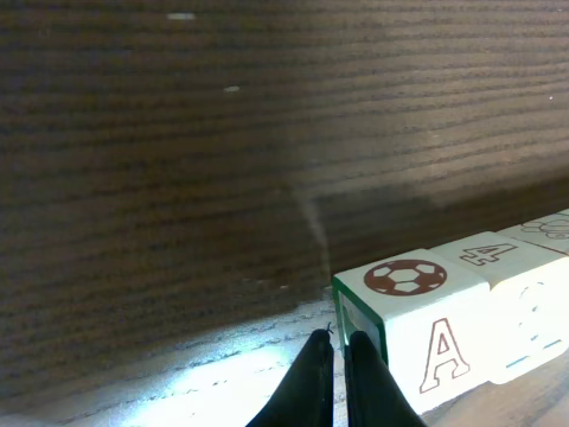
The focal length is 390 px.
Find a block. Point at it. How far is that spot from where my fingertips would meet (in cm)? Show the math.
Where the fingertips would meet: pixel (335, 350), depth: about 9.5 cm
Block: pixel (409, 298), depth: about 8.9 cm
Forward = object depth - fingertip depth = 8.9 - 9.5 = -0.6 cm
Right of the fingertips: about 1.7 cm
Down from the fingertips: about -1.4 cm
Total distance = sqrt(forward^2 + right^2 + down^2) = sqrt((-0.6)^2 + 1.7^2 + (-1.4)^2) = 2.3 cm
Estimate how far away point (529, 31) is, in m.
0.12
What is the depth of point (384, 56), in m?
0.10
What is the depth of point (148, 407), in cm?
9.5
